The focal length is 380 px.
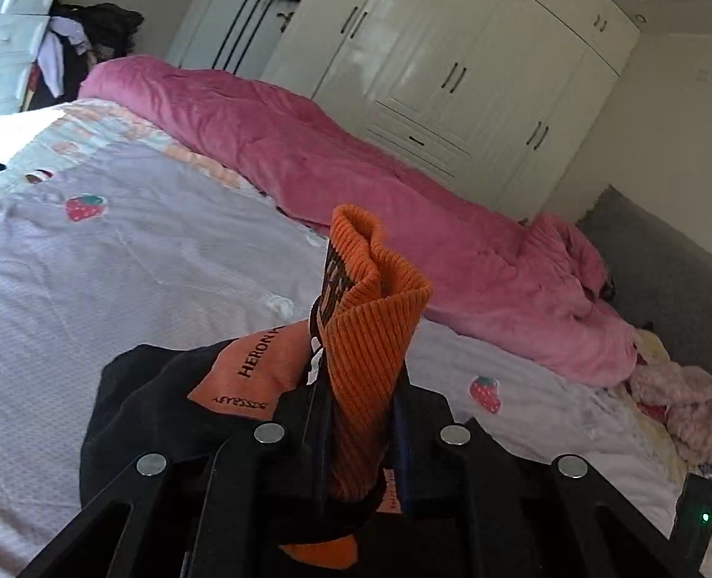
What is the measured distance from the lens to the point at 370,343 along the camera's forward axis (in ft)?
0.313

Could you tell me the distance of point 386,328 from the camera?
0.095m

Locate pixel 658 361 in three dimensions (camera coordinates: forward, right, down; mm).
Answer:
(1112, 1157, 296)

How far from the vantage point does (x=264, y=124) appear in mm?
792

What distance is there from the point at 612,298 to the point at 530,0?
2.201 meters

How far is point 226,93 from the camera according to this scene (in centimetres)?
106.1

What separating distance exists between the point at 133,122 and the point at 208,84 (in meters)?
0.473

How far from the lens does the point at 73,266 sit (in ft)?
1.007

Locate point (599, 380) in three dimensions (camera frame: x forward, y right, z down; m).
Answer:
(0.737, 0.560, 0.219)

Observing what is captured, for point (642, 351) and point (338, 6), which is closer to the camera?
point (642, 351)

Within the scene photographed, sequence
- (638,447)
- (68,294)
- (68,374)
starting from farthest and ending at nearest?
1. (638,447)
2. (68,294)
3. (68,374)

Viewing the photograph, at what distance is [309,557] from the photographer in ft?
0.680

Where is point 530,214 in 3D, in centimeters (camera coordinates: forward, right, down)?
(293.5, 146.7, -61.7)

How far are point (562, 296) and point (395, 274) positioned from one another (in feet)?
3.126

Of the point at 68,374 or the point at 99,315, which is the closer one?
the point at 68,374

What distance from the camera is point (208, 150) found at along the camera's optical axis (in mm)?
690

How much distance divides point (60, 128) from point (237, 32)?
2.889m

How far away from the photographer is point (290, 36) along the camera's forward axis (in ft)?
7.170

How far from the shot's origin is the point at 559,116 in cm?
248.3

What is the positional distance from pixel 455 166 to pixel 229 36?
222.6 cm

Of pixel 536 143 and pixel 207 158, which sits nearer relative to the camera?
pixel 207 158

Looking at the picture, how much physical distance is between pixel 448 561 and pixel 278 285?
0.369 metres

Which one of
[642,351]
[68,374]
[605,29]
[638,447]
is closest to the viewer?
[68,374]
